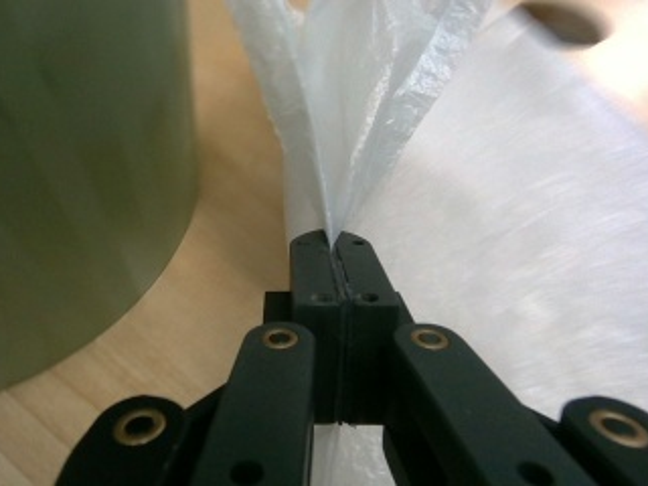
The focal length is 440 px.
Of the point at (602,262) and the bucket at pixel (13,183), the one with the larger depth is the point at (602,262).
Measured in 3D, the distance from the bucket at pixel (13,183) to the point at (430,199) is 13 cm.
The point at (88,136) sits 8 cm from the camera.
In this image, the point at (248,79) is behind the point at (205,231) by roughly 5 cm.
